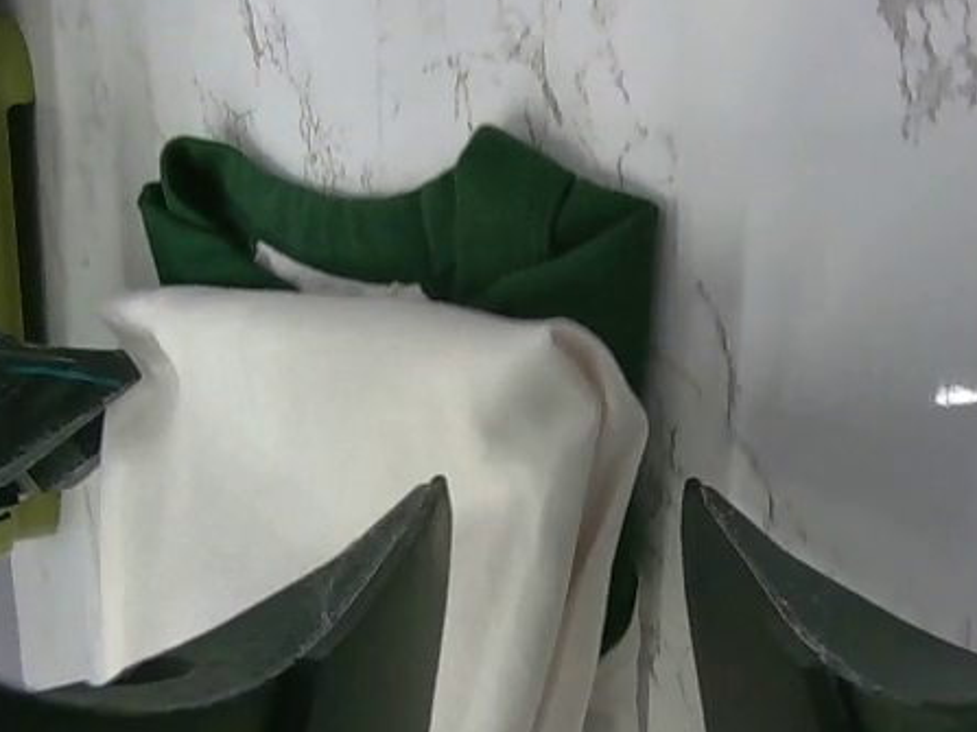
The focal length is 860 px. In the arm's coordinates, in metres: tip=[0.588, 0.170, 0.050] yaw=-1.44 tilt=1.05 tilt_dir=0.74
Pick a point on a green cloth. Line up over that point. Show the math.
Green cloth: at (514, 237)
Going straight down, the gripper lands at: (590, 499)
Error right in the picture ≈ -0.035 m
Error up in the picture ≈ 0.050 m
Picture right, in the arm's axes = (cos(yaw), sin(yaw)) = (cos(-1.44), sin(-1.44)) = (0.130, -0.991)
Picture up, in the arm's axes = (-sin(yaw), cos(yaw)) = (0.991, 0.130)
Move = error right * picture right + error up * picture up = -0.035 * (0.130, -0.991) + 0.050 * (0.991, 0.130) = (0.045, 0.041) m
Goal = tip + move = (0.588, 0.170) + (0.045, 0.041) = (0.633, 0.211) m
Length of the move = sqrt(0.045^2 + 0.041^2) = 0.061 m
Lined up before moving (within 0.02 m)? 0.061 >= 0.02, so no
